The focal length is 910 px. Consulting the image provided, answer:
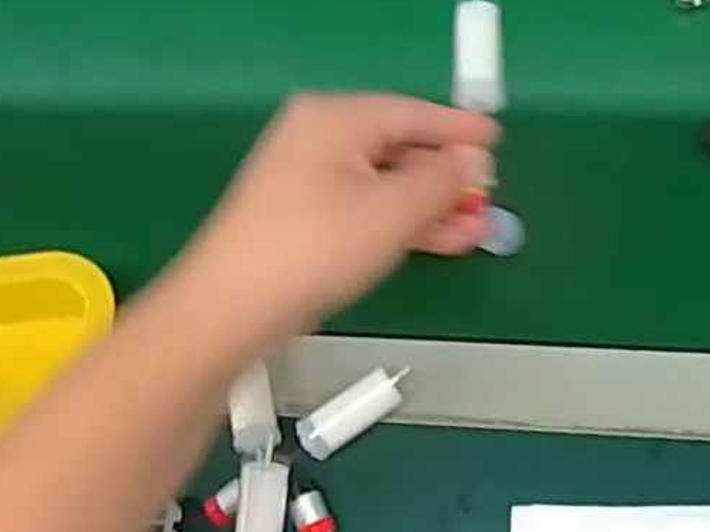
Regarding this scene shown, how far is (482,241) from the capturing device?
42.1 centimetres

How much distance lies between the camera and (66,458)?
309mm

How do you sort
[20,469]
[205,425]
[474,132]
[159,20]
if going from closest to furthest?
[20,469] < [205,425] < [474,132] < [159,20]

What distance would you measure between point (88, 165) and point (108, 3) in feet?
0.345

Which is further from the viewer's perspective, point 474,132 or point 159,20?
point 159,20

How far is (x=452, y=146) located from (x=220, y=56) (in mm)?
290

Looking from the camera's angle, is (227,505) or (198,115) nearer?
(227,505)

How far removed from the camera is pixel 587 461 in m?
0.397

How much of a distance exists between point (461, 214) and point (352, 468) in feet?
0.417

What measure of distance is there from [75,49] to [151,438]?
0.370 metres

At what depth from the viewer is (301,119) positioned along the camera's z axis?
0.362m

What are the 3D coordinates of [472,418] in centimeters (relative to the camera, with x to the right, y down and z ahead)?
(5.6, 7.2, 42.4)

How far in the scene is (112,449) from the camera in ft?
1.036

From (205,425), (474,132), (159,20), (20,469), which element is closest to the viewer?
(20,469)

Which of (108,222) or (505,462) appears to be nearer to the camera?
(505,462)

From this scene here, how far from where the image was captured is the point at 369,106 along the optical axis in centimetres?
37.3

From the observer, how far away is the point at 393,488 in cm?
41.6

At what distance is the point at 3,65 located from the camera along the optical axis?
2.003 ft

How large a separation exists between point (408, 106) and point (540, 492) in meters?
0.180

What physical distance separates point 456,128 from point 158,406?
169mm

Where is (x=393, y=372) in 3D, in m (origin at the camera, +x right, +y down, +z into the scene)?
(0.019, 0.050, 0.423)

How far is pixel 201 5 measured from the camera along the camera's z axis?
630mm

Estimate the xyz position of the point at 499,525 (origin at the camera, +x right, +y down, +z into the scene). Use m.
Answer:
(0.065, 0.117, 0.398)
